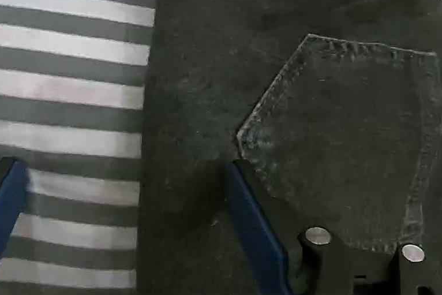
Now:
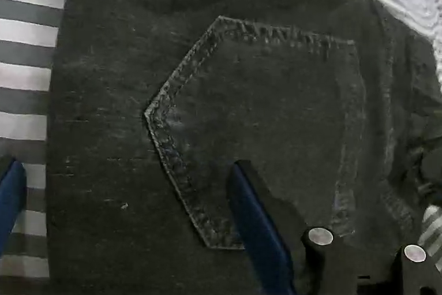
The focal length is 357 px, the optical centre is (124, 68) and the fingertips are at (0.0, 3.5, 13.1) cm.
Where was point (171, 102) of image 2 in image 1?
[262, 123]
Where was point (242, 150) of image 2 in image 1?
[325, 169]
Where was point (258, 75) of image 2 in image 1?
[344, 93]
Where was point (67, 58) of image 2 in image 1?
[164, 79]
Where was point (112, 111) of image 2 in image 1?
[209, 133]
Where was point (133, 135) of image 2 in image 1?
[226, 156]
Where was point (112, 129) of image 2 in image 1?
[208, 150]
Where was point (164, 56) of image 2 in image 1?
[256, 76]
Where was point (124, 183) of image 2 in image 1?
[215, 201]
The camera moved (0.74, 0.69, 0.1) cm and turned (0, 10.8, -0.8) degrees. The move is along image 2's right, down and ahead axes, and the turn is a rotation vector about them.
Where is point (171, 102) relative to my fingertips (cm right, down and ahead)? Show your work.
Match in image 1: (262, 123)
Lens distortion: too large to triangulate
Depth by eye ≈ 13.5 cm
Right of the camera = (x - centre x) · depth / focal length = (171 - 124) · 13.5 / 357 = 1.8 cm
Down from the camera = (y - centre y) · depth / focal length = (102 - 68) · 13.5 / 357 = 1.3 cm
Offset = (right, down, depth) - fingertips = (1.8, 1.3, 13.5) - (0.0, 3.5, 13.1) = (1.8, -2.2, 0.4) cm
Between the fingers? no
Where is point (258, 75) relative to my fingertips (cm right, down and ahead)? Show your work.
Match in image 1: (344, 93)
Lens distortion: too large to triangulate
Depth by eye ≈ 15.6 cm
Right of the camera ≈ 6.2 cm
Down from the camera ≈ 0.3 cm
Offset = (right, down, depth) - fingertips = (6.2, 0.3, 15.6) - (0.0, 3.5, 13.1) = (6.2, -3.2, 2.5) cm
Between the fingers? no
